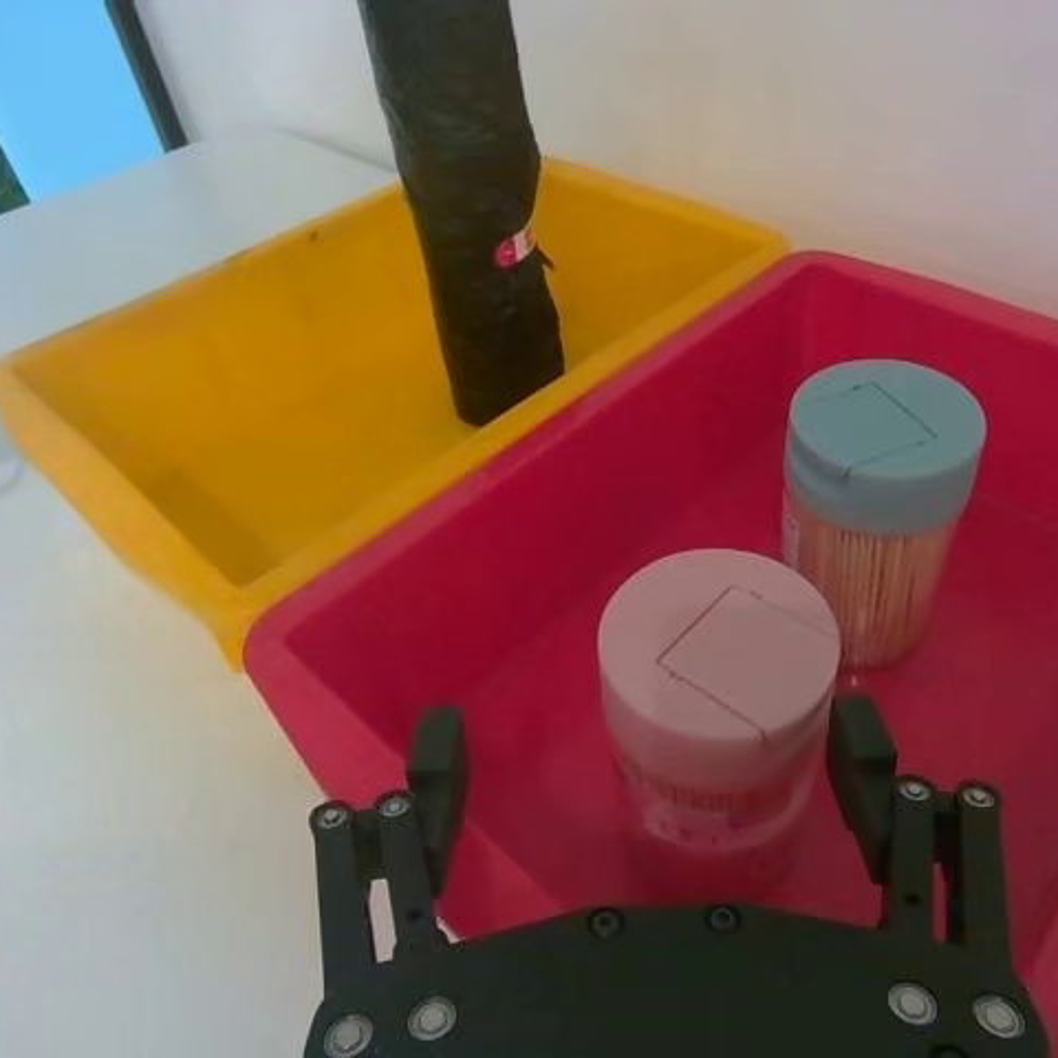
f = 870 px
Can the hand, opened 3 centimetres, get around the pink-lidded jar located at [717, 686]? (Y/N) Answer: N
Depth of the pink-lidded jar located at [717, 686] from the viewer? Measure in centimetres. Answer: ~17.2 centimetres
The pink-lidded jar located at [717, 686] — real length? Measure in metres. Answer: ~0.066 metres
